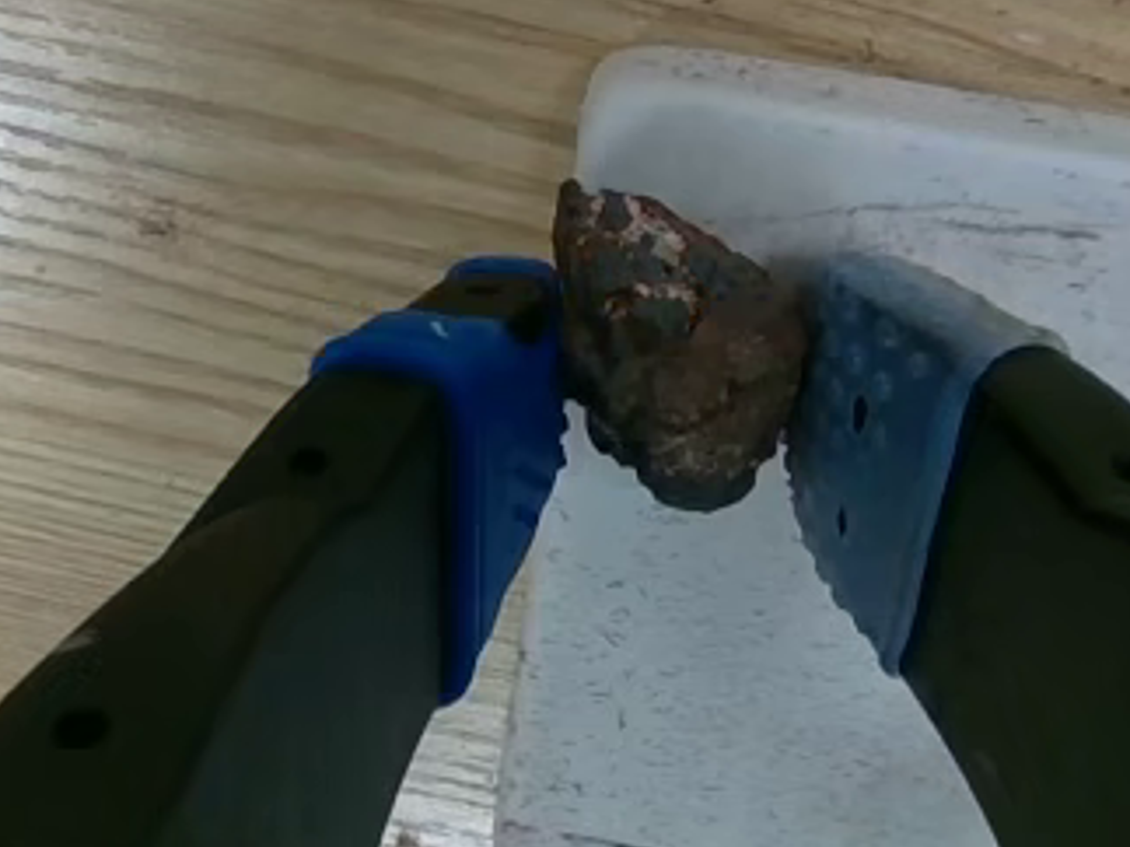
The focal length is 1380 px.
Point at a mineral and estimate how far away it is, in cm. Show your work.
Position in the image: (673, 344)
Edges: (560, 295), (785, 423)
Apparent size = √((785 - 560)² + (423 - 295)²) = 259 px
Physical size ≈ 2.5 cm
Depth = focal length × physical size / apparent size = 1380 × 2.5 / 259 = 13.3 cm
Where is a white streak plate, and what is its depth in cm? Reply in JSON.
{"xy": [1075, 250], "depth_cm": 11.0}
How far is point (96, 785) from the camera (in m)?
0.072
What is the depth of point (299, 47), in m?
0.127
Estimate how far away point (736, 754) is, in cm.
14.0
